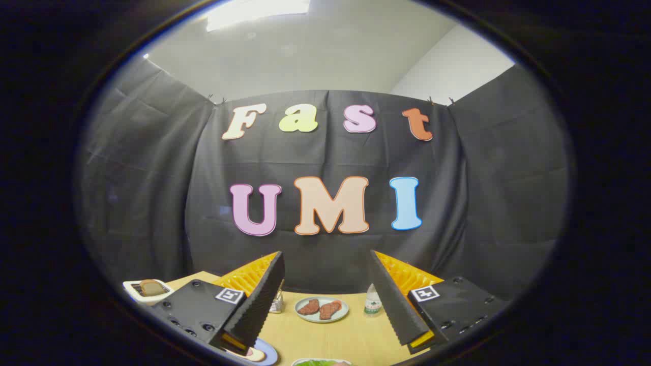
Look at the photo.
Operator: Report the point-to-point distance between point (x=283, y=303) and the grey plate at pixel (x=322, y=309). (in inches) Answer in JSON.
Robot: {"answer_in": 6.4}
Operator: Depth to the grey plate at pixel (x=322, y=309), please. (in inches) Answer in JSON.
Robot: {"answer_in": 18.8}
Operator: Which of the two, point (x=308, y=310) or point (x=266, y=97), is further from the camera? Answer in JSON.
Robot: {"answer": "point (x=266, y=97)"}
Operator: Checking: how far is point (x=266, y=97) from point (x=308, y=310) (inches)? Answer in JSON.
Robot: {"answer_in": 53.4}
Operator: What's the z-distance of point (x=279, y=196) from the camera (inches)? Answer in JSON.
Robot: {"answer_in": 30.8}
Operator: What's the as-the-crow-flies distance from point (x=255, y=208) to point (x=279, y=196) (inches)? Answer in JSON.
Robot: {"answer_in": 5.9}
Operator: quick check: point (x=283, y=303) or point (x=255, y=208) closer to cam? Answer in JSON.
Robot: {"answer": "point (x=283, y=303)"}
